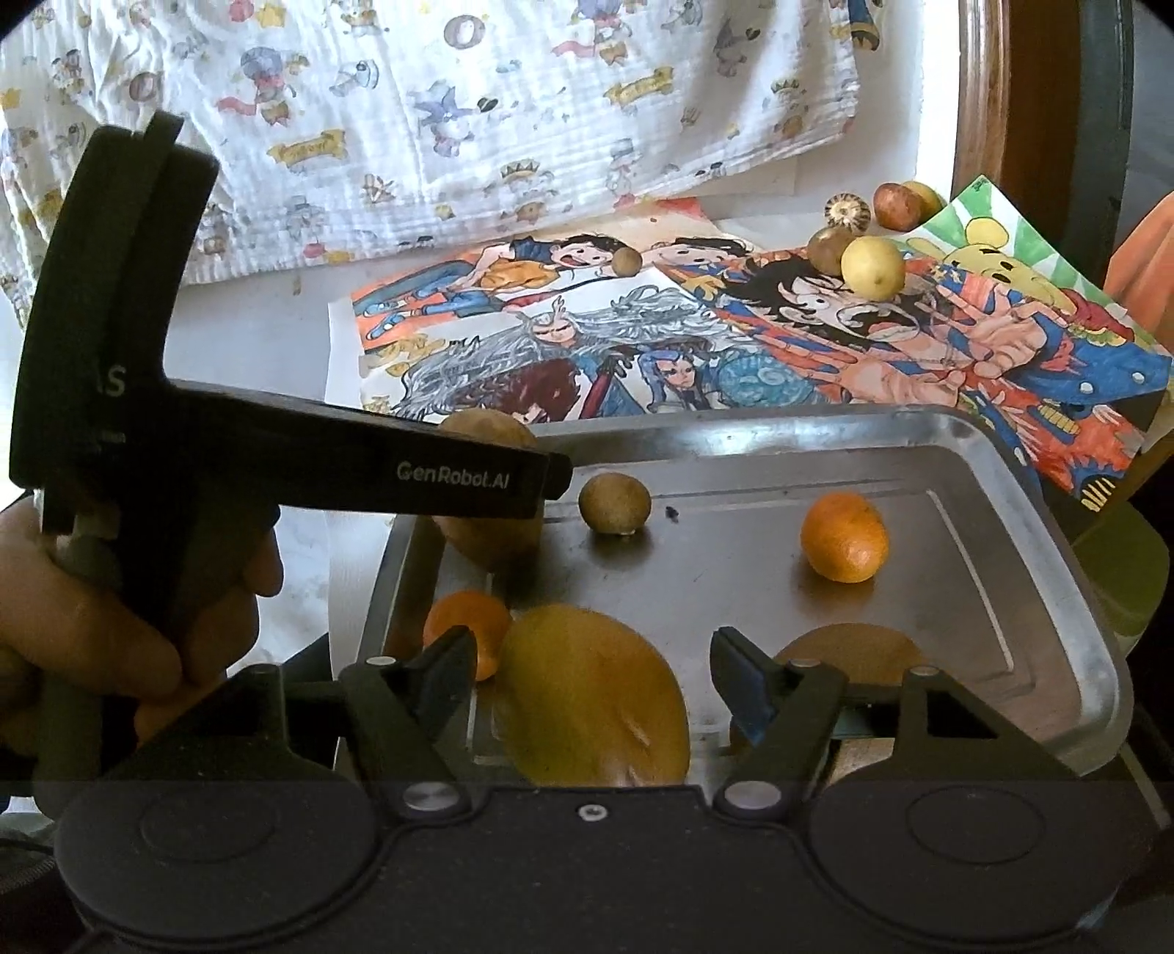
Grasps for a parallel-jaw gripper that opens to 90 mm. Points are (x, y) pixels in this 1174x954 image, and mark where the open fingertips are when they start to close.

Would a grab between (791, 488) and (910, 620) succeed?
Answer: Yes

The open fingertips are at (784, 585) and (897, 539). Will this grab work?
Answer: Yes

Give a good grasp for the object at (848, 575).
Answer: [[773, 531], [903, 577]]

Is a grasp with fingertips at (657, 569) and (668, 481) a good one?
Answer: No

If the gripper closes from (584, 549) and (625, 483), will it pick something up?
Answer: Yes

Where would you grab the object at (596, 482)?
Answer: [[562, 520], [671, 511]]

